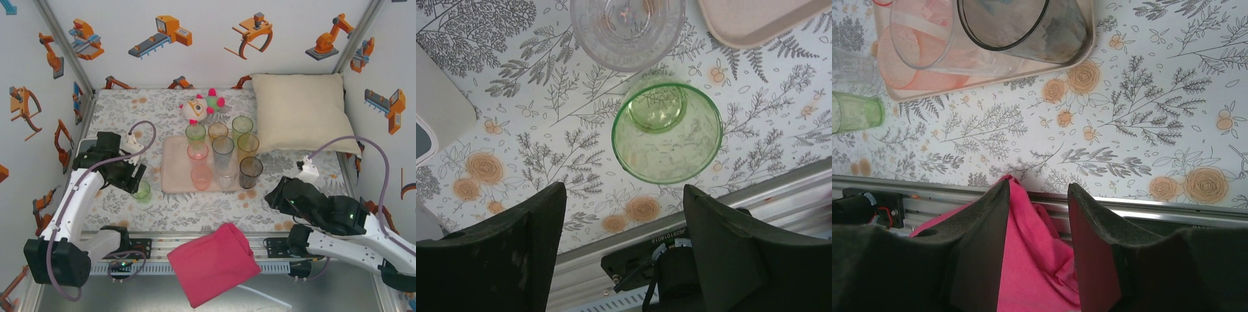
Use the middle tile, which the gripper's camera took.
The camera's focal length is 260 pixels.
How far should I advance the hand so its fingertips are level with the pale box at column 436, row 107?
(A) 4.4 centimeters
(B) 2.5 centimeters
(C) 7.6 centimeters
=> (C) 7.6 centimeters
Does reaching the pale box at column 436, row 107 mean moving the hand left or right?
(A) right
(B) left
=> (B) left
